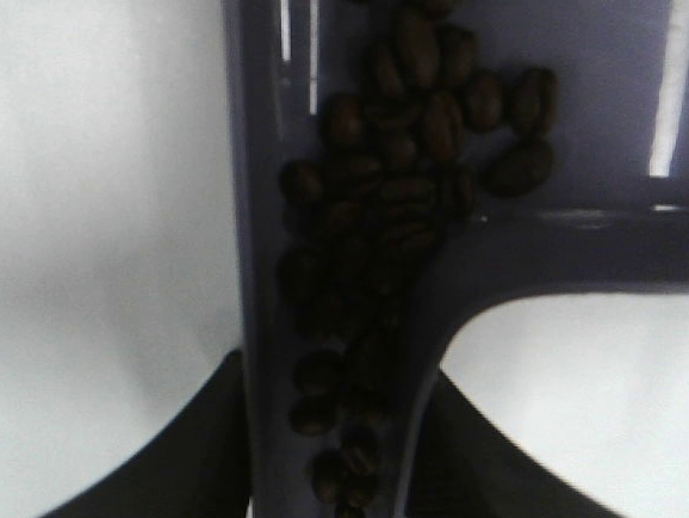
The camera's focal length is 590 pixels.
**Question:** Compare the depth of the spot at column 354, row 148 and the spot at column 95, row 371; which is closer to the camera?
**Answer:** the spot at column 354, row 148

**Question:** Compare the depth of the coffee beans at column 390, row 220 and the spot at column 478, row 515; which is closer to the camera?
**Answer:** the spot at column 478, row 515

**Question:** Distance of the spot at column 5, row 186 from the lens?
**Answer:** 11.3 cm

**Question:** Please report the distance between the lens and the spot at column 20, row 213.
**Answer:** 11.5 cm

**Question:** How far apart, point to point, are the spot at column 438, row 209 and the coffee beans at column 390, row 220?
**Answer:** 1.0 cm

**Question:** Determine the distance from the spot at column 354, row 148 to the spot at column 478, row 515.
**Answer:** 6.6 cm

